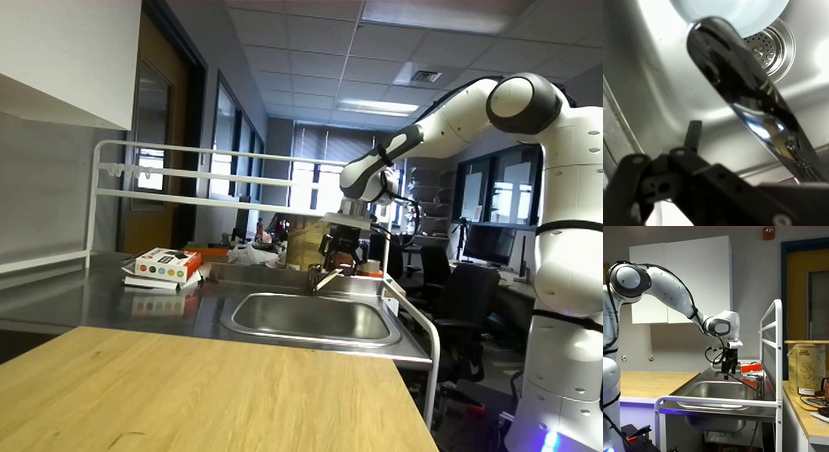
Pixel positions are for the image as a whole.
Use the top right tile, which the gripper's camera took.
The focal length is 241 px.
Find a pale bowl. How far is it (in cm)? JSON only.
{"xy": [731, 6], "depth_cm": 38.6}
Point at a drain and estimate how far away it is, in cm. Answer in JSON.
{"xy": [765, 50], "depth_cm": 41.9}
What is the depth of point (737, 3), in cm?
38.6
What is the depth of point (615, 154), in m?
0.277
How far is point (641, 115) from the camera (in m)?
0.355
